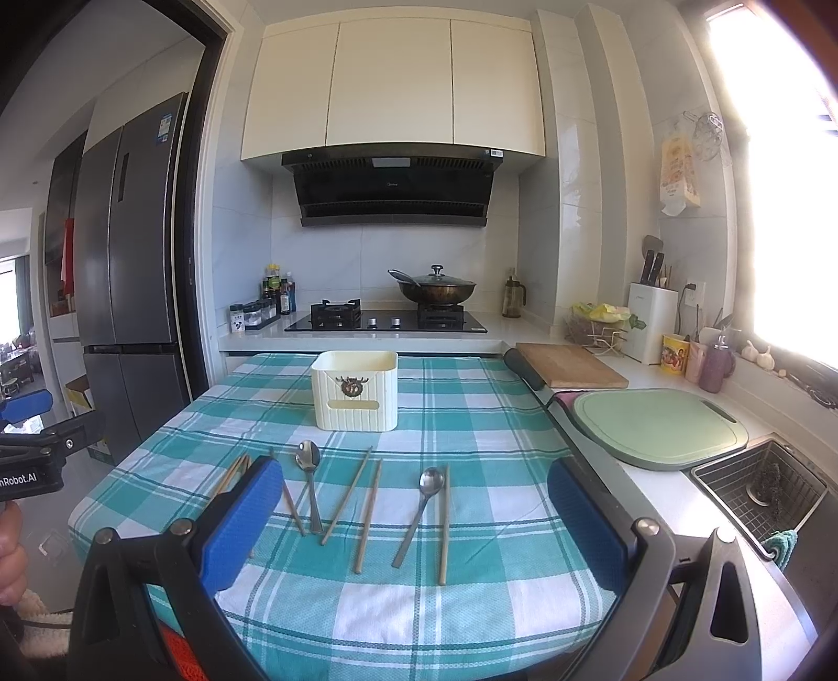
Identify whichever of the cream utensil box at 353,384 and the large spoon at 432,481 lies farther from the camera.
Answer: The cream utensil box
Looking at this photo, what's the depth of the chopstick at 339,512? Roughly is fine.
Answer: 39 centimetres
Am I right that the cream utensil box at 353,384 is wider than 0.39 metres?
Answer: No
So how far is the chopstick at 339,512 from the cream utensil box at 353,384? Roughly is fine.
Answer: 24 centimetres
